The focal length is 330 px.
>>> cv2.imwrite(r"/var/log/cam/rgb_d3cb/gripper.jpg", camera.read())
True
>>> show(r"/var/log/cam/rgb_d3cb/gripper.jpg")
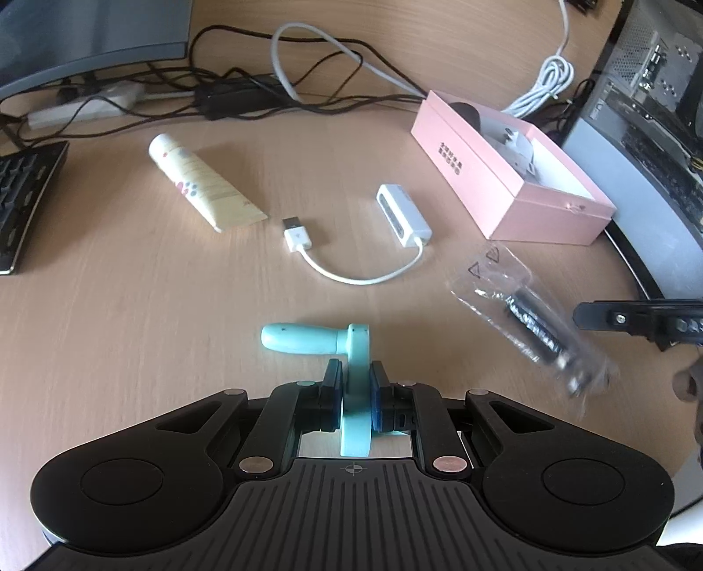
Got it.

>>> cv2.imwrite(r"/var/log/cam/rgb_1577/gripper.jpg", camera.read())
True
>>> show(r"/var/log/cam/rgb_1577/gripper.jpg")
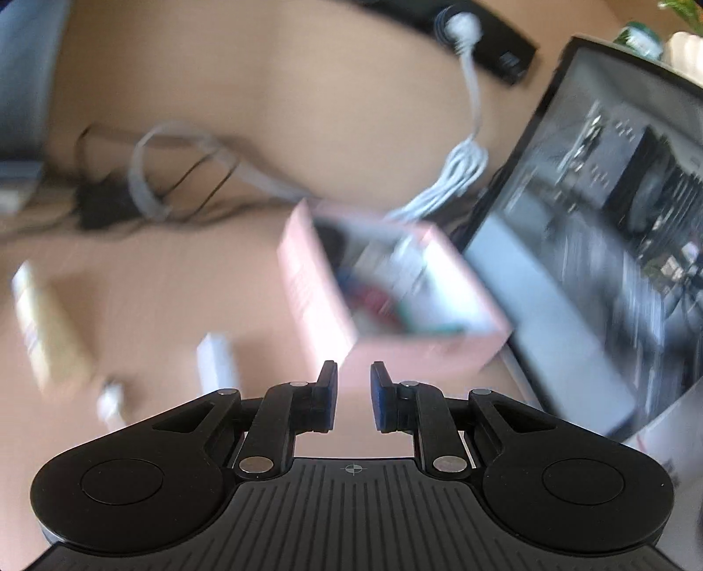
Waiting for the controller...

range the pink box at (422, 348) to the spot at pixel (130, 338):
25 cm
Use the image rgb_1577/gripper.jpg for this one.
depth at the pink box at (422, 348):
27 cm
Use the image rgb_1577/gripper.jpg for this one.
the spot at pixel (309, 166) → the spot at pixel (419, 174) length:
16 cm
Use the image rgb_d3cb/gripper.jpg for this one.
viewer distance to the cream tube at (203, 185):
21 cm
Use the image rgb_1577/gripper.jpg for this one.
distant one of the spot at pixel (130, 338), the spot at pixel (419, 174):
the spot at pixel (419, 174)
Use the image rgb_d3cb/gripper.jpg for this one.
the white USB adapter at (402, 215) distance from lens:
24 cm
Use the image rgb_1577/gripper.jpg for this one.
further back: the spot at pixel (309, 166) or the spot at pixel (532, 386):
the spot at pixel (309, 166)
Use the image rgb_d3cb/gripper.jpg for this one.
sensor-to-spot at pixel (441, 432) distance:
7 cm
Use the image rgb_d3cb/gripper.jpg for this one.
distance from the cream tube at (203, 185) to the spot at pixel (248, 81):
20 cm
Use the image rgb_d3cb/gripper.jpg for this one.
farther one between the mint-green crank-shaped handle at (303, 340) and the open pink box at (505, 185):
the open pink box
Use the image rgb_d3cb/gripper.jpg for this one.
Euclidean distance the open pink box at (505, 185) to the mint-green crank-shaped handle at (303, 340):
21 cm
